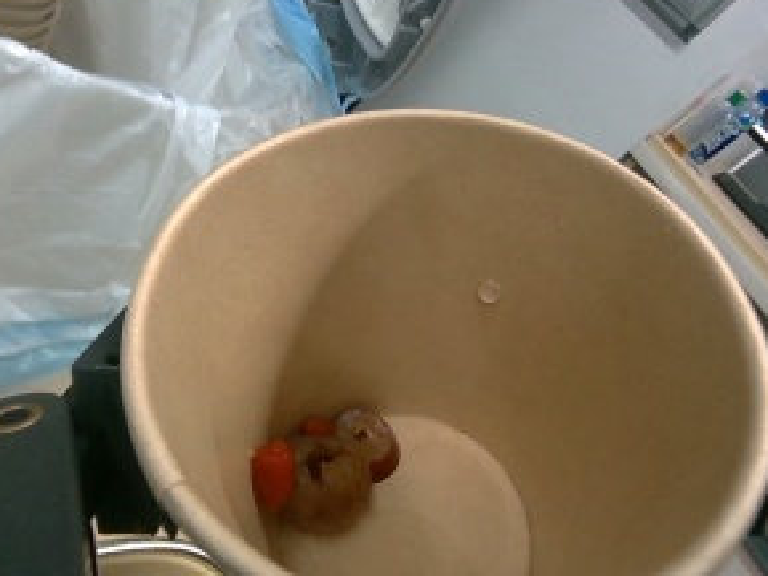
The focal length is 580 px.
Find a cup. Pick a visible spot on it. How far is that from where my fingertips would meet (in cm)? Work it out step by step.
Where the fingertips would meet: at (405, 290), depth ≈ 11.2 cm
Cup: at (540, 285), depth ≈ 10.9 cm
Ahead = object depth - fingertip depth = 10.9 - 11.2 = -0.3 cm
Right of the fingertips ≈ 2.5 cm
Down from the fingertips ≈ -0.1 cm
Straight-line distance = sqrt(ahead^2 + right^2 + down^2) = sqrt((-0.3)^2 + 2.5^2 + (-0.1)^2) = 2.5 cm
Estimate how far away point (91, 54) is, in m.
0.289
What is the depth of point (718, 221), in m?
1.221
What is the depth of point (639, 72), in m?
1.330
